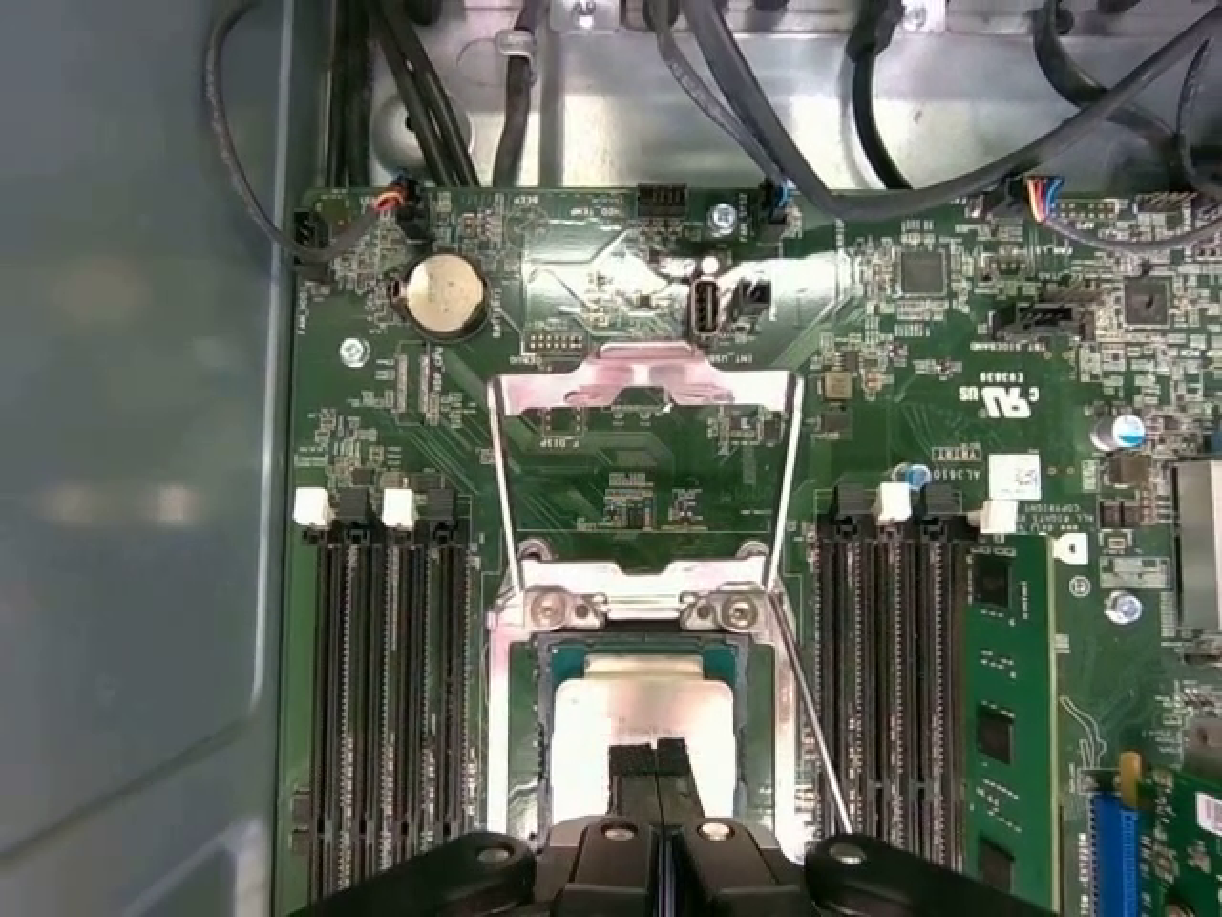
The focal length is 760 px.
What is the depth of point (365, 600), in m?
0.19
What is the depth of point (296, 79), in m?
0.20
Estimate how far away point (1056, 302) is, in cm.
19.2
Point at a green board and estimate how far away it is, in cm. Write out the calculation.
Pixel: (951, 342)
Endpoints: (291, 550), (1174, 552)
Apparent size = sqrt((1174 - 291)^2 + (552 - 550)^2) = 883 px
Actual size ≈ 22.2 cm
Distance from the camera = focal length * actual size / apparent size = 760 * 22.2 / 883 = 19.1 cm
